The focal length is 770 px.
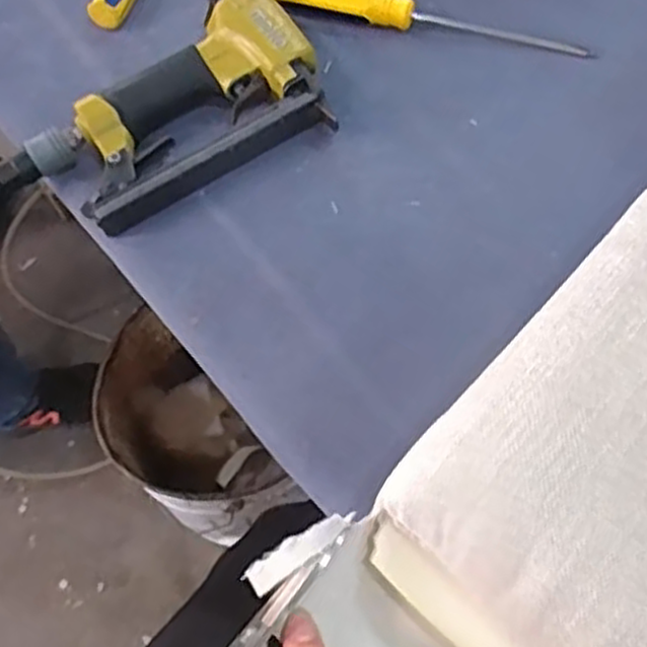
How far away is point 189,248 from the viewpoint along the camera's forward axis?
53.2cm

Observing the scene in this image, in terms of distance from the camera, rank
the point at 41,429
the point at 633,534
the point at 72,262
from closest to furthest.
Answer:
1. the point at 633,534
2. the point at 41,429
3. the point at 72,262

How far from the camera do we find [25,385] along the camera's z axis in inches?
43.49

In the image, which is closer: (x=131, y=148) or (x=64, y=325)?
(x=131, y=148)

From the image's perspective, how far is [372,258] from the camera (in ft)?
1.66

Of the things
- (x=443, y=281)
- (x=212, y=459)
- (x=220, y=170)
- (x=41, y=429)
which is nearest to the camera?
(x=443, y=281)

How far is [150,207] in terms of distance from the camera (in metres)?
0.53

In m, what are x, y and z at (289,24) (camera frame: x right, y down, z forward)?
(-0.025, -0.220, 0.568)

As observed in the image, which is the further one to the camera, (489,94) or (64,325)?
(64,325)

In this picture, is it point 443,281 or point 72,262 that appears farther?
point 72,262

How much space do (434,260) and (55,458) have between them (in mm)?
1029

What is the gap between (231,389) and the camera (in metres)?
0.48

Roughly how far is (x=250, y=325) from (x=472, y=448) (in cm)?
17.9

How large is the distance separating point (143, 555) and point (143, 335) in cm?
40.6

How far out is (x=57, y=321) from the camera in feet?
4.67

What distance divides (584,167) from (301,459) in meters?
0.27

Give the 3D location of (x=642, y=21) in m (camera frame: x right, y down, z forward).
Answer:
(0.244, -0.231, 0.587)

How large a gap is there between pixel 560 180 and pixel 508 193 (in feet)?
0.12

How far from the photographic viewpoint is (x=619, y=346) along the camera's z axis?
0.39m

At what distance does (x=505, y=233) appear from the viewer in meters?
0.51

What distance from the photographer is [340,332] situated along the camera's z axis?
0.48 meters

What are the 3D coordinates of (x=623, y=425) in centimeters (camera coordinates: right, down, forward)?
(14.3, 4.9, 36.9)

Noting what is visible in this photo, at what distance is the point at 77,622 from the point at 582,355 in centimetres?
104.5
